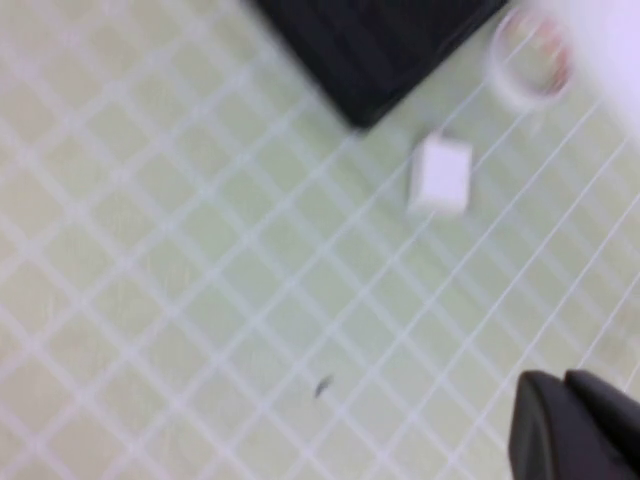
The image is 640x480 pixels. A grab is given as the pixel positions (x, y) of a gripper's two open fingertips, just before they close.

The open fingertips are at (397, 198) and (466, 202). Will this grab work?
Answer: Yes

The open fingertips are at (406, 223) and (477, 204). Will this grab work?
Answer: No

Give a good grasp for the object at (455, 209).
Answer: [[394, 167], [474, 179]]

